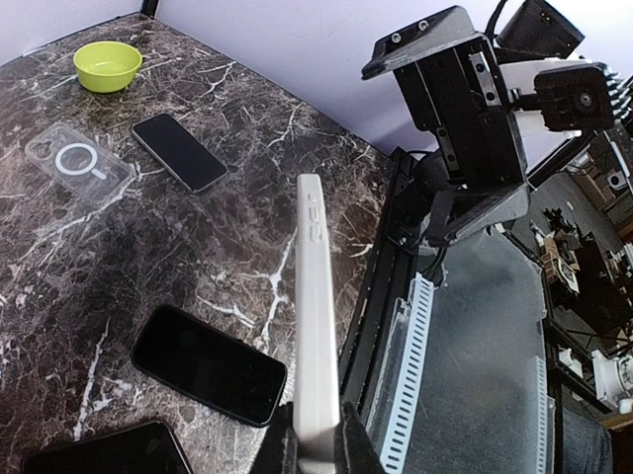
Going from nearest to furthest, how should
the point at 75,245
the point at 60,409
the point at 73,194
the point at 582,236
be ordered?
the point at 60,409 < the point at 75,245 < the point at 73,194 < the point at 582,236

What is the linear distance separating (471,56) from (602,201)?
24.474 ft

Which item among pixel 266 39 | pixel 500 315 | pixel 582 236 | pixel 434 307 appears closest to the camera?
pixel 434 307

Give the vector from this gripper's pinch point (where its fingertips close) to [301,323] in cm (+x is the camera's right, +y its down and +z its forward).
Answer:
(-0.5, -2.8, 0.8)

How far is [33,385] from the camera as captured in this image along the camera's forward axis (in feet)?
0.71

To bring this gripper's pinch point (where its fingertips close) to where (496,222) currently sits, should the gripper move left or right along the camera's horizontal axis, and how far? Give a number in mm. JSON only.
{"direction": "right", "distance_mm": 108}

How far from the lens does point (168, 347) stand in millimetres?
294

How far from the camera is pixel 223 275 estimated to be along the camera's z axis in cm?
37.6

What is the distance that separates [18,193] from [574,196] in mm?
7029

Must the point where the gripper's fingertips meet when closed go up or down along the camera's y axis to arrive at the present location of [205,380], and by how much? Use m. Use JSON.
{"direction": "down", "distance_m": 0.080}

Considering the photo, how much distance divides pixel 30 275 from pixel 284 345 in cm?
28.7

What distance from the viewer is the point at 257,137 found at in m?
0.54

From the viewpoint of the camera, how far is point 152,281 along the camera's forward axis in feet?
1.09

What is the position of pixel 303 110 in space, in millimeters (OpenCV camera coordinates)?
(-10, -259, 653)

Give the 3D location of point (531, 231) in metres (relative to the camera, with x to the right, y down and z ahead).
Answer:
(2.342, -0.071, 3.034)

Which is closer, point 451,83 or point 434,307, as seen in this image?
point 451,83

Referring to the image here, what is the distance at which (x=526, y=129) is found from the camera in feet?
0.62

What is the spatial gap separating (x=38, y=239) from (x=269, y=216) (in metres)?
0.29

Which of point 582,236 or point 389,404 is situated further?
point 582,236

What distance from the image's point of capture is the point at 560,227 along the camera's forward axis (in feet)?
10.42

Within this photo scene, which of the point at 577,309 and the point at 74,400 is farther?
the point at 577,309

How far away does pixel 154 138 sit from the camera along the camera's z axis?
42.7 cm

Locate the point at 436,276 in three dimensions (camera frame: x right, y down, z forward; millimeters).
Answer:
(220, 66, 552)

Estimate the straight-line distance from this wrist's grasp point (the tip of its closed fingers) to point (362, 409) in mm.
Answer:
311

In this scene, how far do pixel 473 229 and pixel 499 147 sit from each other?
0.06m

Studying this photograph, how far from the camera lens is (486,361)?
1.628ft

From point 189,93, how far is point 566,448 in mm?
1031
